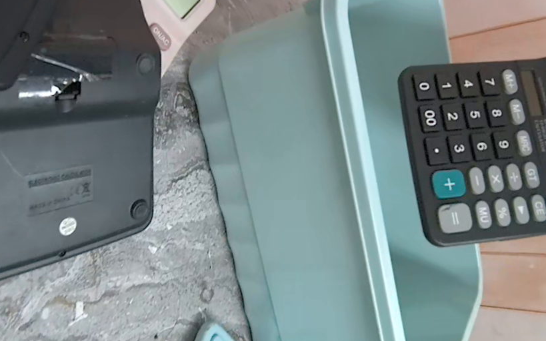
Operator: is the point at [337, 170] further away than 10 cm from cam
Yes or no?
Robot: yes
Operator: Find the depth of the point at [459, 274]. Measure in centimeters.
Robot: The depth is 43.9 cm.
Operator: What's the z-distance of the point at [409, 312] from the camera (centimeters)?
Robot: That's 40.5 cm.
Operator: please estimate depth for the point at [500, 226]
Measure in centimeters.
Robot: Around 29.5 cm.
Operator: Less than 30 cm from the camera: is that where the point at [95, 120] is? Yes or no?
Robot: yes
